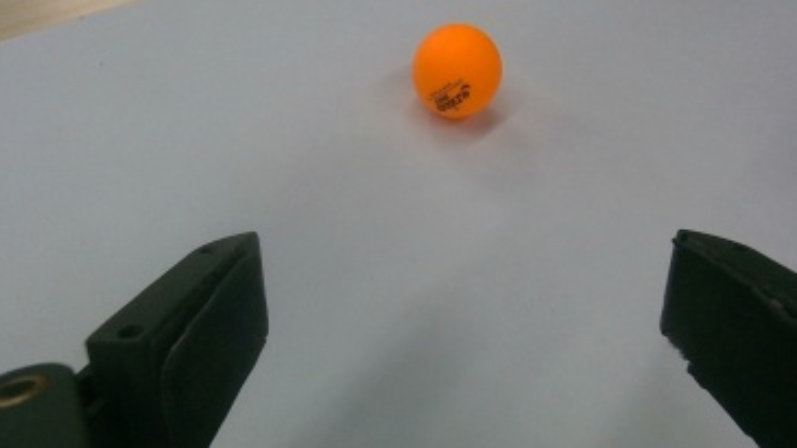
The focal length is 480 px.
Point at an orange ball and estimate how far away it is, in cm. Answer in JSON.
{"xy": [457, 57], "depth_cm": 19.5}
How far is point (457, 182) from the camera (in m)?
0.200
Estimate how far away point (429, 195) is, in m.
0.195
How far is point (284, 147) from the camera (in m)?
0.207
